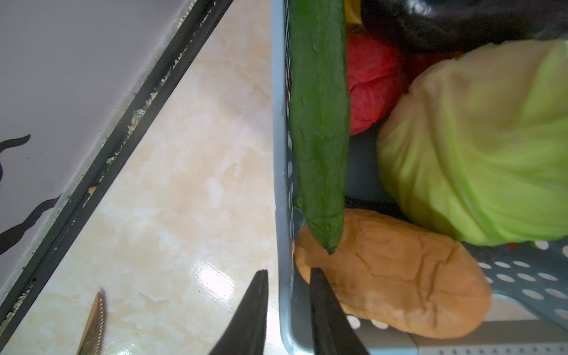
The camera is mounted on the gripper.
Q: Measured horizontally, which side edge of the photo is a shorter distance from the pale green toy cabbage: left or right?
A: Right.
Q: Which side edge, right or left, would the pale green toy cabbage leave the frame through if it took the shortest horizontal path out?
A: Right.
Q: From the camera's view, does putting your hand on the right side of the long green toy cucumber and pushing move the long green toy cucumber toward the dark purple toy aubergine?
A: No.
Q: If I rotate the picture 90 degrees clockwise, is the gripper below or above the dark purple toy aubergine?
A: Above.
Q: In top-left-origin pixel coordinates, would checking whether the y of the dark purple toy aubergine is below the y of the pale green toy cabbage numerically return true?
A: Yes.
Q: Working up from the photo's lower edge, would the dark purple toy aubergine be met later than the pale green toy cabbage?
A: Yes.
